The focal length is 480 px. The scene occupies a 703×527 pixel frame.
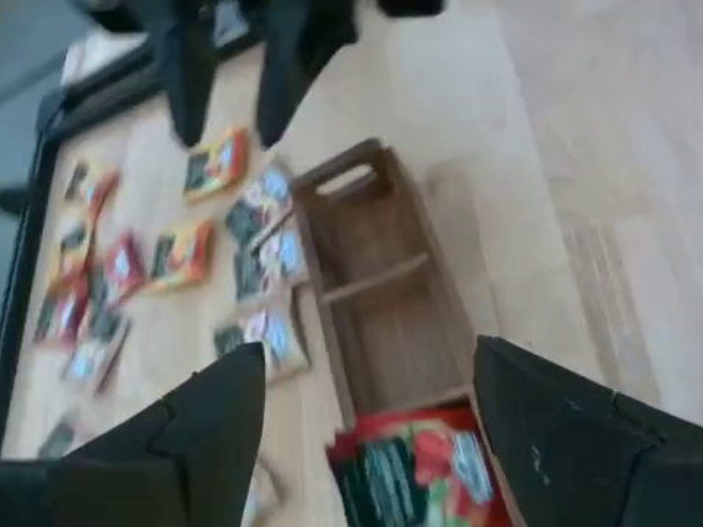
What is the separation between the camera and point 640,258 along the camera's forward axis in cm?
26.9

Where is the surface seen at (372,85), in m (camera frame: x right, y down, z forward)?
(0.017, -0.146, 0.392)

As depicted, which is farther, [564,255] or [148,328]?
[148,328]

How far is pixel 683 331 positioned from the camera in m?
0.251

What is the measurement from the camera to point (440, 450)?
229 millimetres

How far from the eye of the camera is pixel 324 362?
0.329 metres

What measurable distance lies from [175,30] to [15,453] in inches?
17.57

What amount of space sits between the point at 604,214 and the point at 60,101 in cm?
61.6

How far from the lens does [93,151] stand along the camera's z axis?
540 millimetres

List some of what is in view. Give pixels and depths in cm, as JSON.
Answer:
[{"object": "red sachet", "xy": [413, 461], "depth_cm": 22.5}]

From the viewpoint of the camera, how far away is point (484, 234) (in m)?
0.311

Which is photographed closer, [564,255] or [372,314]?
[564,255]

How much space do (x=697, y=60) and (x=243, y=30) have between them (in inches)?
14.53

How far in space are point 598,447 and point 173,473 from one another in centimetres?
5.6

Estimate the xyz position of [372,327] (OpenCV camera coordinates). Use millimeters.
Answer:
(14, 42, 317)

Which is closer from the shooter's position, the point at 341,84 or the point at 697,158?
the point at 697,158

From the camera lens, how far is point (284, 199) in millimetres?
382

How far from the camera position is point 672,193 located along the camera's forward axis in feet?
0.898
